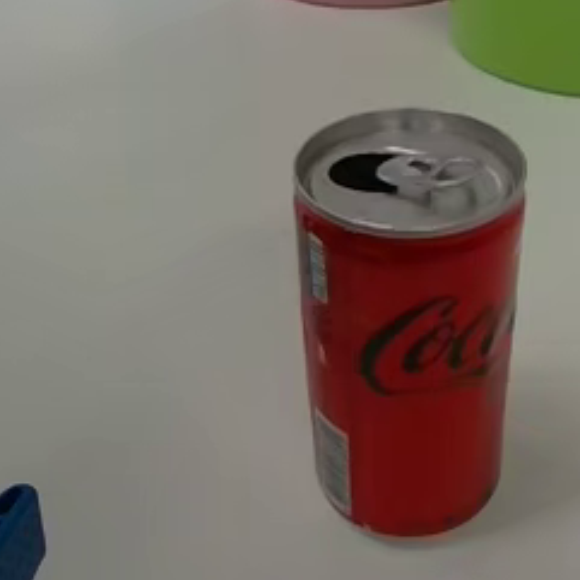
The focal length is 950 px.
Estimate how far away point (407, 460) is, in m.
0.232
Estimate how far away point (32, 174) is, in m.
0.405
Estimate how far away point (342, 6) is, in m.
0.555
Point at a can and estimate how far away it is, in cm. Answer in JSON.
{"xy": [410, 321], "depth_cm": 20.6}
